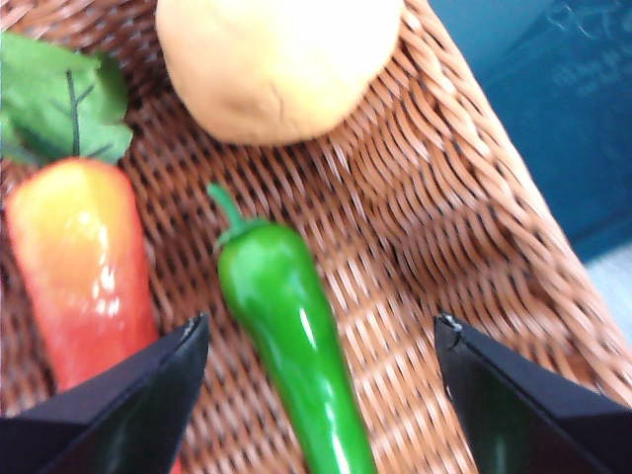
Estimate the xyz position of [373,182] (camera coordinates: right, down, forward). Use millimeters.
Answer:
(20, -22, 174)

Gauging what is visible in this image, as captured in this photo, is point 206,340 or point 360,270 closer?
point 206,340

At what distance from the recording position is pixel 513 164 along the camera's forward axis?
5.37 inches

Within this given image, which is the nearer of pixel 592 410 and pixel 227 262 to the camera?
pixel 592 410

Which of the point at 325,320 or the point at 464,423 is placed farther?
the point at 325,320

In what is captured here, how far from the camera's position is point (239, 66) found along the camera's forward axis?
0.119 metres

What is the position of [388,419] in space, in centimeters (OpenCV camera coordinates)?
(2.6, 7.2, 17.8)

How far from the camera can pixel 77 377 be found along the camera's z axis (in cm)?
14.1

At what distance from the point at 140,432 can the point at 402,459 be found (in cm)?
12.9

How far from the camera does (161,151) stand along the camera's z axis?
0.611 feet

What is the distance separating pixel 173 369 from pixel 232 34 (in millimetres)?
82

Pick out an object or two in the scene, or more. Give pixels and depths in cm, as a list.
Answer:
- red-orange vegetable (80, 268): 14.0 cm
- pepper (287, 346): 14.8 cm

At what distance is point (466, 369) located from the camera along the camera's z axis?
0.306ft

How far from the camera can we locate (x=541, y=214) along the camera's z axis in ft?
0.443

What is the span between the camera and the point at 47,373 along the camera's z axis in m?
0.182

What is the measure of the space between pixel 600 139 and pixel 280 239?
151 mm

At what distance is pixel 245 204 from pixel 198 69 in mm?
67

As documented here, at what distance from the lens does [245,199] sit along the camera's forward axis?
185mm
